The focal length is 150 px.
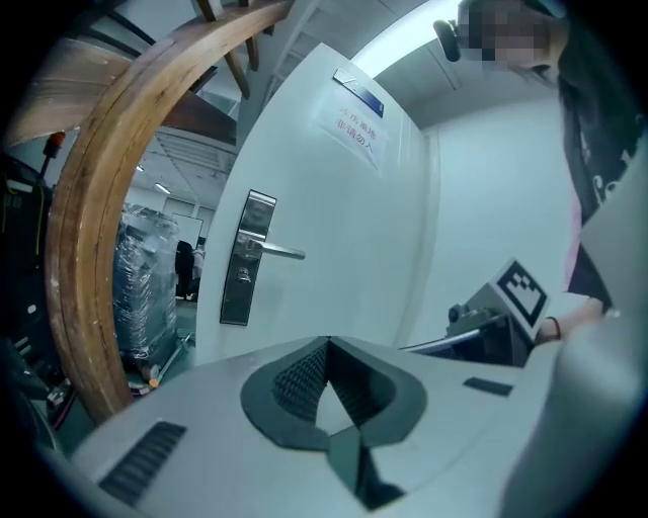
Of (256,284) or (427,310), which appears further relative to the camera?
(427,310)

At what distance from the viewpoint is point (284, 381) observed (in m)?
0.061

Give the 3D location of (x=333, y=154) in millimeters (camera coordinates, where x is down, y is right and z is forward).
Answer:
(-338, 26, 428)

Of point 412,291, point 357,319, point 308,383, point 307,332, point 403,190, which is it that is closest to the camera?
point 308,383

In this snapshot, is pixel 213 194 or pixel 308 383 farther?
pixel 213 194

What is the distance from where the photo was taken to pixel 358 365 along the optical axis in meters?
0.074

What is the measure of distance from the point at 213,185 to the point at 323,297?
4.186 metres

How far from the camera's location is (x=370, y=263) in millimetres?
557

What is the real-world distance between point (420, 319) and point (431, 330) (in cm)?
8.0

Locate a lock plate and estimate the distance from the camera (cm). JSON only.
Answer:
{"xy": [247, 257], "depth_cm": 33.6}

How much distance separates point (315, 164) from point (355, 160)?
0.560 ft

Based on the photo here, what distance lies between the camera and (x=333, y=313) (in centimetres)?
49.4

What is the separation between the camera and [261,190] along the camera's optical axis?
1.113ft

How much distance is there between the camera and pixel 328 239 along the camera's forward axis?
45.5cm

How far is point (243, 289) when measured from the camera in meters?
0.338

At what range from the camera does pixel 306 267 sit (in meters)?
0.427

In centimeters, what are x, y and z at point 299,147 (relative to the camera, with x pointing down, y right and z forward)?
(-32.0, -7.4, 37.0)

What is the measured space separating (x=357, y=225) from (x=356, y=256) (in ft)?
0.355
